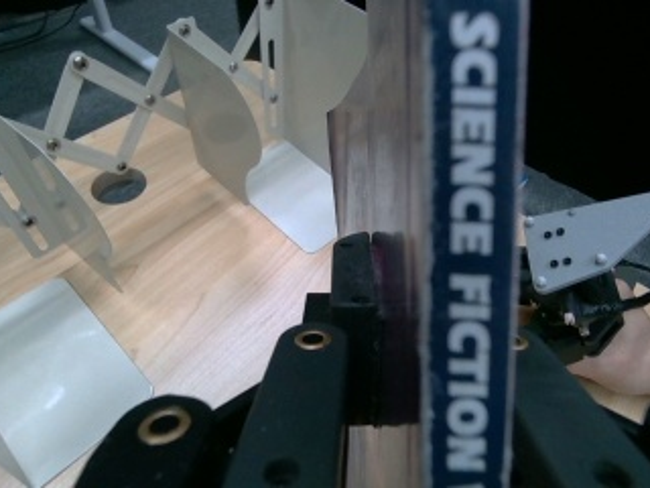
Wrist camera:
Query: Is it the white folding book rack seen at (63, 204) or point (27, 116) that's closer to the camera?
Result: The white folding book rack seen at (63, 204), by the look of it.
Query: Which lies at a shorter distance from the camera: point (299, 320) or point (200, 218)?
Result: Point (299, 320), by the look of it.
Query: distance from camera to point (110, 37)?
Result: 67.6 inches or so.
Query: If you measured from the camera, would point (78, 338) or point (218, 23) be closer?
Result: That would be point (78, 338).
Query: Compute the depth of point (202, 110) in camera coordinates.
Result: About 14.0 inches.
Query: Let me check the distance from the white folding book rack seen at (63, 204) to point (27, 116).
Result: The distance is about 57.8 inches.
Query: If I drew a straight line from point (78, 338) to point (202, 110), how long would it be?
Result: approx 7.8 inches
